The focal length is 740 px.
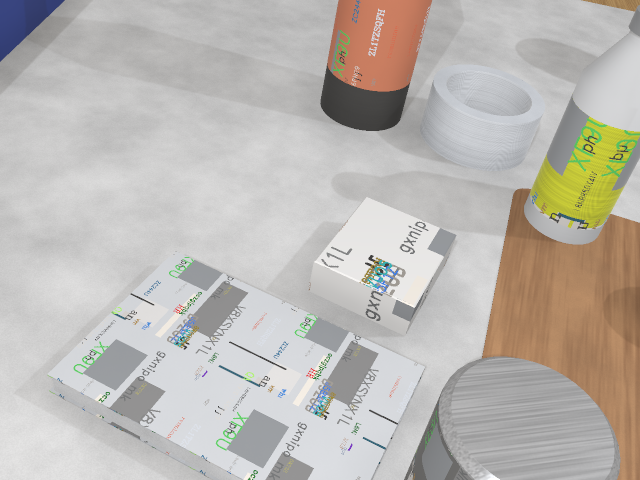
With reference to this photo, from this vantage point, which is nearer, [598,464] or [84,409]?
[598,464]

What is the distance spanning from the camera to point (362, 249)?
0.485 meters

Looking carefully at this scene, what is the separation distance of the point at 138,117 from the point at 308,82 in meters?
0.173

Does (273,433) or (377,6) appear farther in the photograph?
(377,6)

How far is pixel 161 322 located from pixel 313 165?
0.720 feet

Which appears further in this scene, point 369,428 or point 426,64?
point 426,64

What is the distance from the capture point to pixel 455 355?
0.465 metres

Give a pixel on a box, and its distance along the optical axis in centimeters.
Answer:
[382, 264], 47.7 centimeters

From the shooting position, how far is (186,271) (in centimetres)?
46.2

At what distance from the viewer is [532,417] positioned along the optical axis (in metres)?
0.295

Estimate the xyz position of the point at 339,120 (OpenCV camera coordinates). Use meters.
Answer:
(0.017, -0.106, 0.651)

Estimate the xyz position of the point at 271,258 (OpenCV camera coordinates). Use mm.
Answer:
(-33, 13, 506)

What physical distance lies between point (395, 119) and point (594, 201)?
19.5cm

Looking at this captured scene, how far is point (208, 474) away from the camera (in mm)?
375

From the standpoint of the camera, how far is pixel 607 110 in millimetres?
500

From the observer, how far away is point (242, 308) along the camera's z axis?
0.446 m

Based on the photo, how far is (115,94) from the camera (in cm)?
63.1

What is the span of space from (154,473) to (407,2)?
39.7 cm
